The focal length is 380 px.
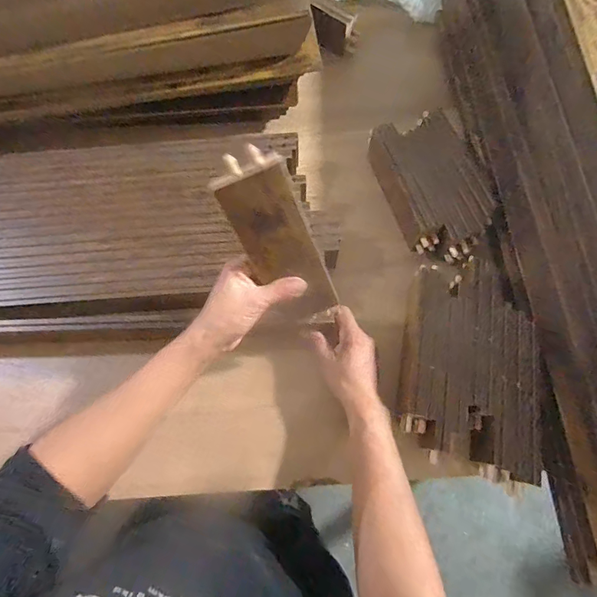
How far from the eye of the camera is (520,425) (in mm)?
426

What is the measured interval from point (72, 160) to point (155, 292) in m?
0.25

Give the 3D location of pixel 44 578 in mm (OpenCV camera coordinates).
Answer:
(-187, 205, 277)

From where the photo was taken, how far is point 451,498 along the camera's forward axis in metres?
1.16

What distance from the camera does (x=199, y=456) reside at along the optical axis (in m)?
0.46

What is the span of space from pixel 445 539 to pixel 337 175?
3.692 ft

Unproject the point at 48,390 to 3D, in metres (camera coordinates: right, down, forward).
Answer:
(-0.335, 0.122, 0.498)

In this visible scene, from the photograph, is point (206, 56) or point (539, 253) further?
point (206, 56)

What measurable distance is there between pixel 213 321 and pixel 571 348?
1.268 ft

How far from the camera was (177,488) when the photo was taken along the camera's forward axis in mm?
447

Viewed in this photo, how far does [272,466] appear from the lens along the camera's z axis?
454mm

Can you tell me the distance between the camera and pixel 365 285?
0.56 meters

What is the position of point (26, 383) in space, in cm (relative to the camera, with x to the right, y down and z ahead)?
(-36.6, 11.3, 49.9)

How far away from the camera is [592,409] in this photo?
1.323 feet

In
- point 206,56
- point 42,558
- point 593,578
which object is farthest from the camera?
point 206,56

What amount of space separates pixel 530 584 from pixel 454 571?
0.21 meters

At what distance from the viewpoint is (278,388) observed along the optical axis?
1.605ft

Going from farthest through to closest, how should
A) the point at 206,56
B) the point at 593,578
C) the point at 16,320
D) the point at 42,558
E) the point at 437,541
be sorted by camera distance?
the point at 437,541 → the point at 206,56 → the point at 16,320 → the point at 593,578 → the point at 42,558

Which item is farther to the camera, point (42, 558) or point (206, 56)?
point (206, 56)

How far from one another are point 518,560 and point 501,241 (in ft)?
3.67

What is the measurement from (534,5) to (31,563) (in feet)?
2.53

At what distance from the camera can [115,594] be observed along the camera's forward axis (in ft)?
0.79

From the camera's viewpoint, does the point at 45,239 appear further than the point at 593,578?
Yes
